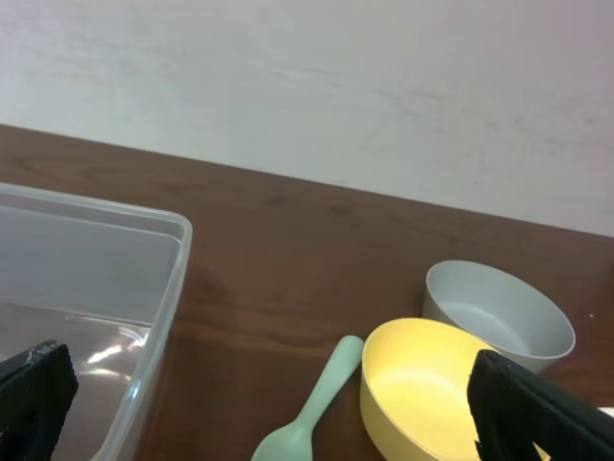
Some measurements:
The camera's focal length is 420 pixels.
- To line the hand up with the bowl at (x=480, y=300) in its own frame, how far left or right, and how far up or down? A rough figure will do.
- Shift 21 cm to the right and 16 cm down.
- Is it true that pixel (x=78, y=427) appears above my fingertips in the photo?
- No.
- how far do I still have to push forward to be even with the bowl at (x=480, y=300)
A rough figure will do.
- About 27 cm.
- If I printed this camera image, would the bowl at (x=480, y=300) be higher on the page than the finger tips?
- Yes.
